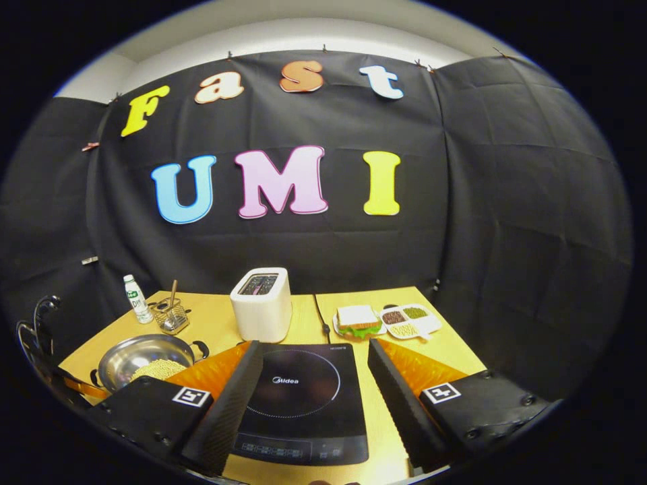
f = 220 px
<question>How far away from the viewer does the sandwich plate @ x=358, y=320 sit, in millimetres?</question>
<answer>Around 533 millimetres</answer>
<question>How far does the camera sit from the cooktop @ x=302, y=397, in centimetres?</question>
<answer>Around 28 centimetres</answer>
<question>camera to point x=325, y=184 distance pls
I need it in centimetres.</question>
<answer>Around 84 centimetres</answer>
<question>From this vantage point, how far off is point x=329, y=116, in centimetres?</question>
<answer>Around 75 centimetres</answer>
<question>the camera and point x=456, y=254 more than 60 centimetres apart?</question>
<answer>Yes</answer>
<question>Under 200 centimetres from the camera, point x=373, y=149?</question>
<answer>Yes</answer>
